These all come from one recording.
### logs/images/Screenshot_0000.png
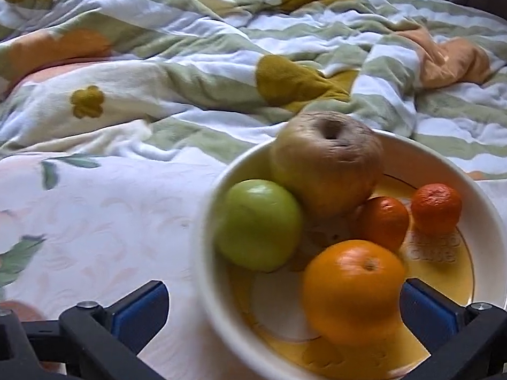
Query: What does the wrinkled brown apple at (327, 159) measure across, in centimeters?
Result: 6.8
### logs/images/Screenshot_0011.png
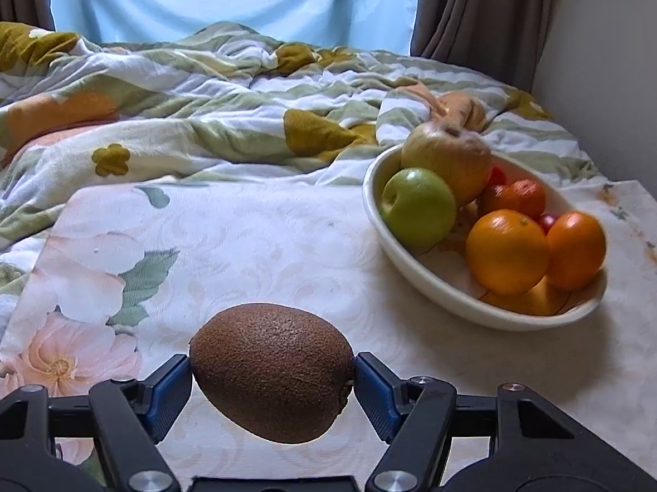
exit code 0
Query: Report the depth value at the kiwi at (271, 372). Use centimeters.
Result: 12.3
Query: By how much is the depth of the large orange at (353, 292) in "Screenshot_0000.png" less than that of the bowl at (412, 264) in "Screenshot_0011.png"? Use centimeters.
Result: 4.1
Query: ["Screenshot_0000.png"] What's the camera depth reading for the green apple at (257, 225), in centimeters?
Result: 21.3
